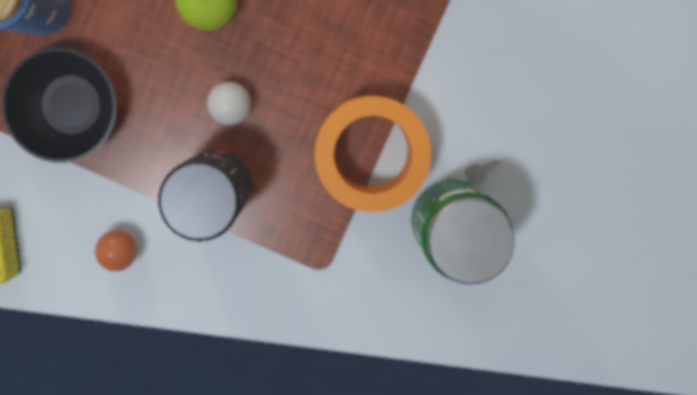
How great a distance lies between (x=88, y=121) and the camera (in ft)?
2.50

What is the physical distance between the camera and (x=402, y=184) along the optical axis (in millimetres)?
737

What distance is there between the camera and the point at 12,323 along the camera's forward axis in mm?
1187

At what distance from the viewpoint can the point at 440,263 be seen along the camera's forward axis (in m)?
0.68

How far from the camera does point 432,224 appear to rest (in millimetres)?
679

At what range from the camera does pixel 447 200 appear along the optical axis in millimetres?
693

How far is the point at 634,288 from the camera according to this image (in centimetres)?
81.1

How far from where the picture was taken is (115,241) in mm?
750

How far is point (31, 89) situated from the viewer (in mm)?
747
